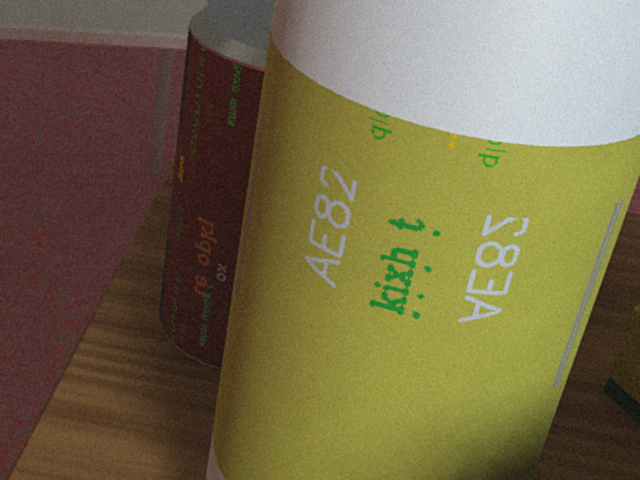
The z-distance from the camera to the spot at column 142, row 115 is 2498 mm.
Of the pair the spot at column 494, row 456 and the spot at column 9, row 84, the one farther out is the spot at column 9, row 84.
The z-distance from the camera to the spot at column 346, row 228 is 211 mm.
